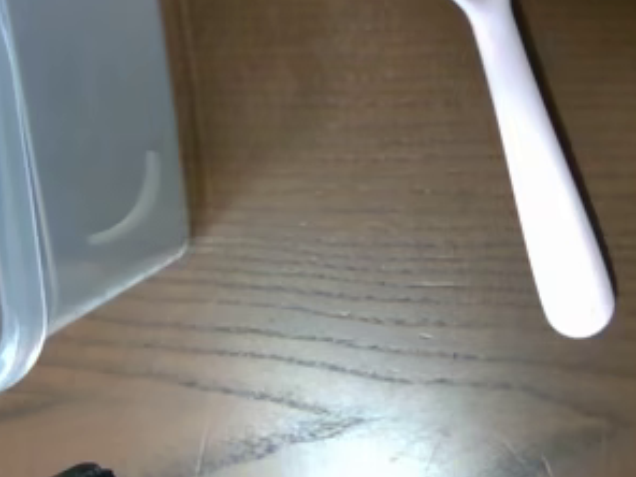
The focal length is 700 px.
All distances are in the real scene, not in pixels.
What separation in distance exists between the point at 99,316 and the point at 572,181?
0.546 ft

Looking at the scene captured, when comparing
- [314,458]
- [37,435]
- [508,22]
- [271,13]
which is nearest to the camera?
[508,22]

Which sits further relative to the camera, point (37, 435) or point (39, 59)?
point (37, 435)

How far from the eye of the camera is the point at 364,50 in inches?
8.60

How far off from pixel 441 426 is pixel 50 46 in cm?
17.7

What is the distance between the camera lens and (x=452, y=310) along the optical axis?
0.732ft

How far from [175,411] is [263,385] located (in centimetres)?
3.4

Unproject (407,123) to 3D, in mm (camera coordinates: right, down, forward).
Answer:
(28, -36, 218)

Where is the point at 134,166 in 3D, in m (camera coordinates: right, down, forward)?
(-0.058, -0.023, 0.244)

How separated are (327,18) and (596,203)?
0.100 m

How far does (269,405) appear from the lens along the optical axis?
0.246 m

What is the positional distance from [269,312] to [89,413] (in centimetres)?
7.9

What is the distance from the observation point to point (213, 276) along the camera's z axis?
24.3 centimetres

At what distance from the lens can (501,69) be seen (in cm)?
20.3

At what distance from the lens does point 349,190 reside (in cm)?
22.6

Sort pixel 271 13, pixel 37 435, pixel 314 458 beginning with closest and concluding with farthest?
pixel 271 13 → pixel 314 458 → pixel 37 435

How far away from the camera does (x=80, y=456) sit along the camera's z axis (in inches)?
10.59

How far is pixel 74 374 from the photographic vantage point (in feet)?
0.865

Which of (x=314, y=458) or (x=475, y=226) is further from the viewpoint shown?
(x=314, y=458)

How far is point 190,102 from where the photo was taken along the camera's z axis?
0.774 ft

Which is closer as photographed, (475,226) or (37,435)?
(475,226)

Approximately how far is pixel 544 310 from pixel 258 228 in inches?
3.80

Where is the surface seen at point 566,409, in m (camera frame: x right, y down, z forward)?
(0.082, 0.056, 0.218)
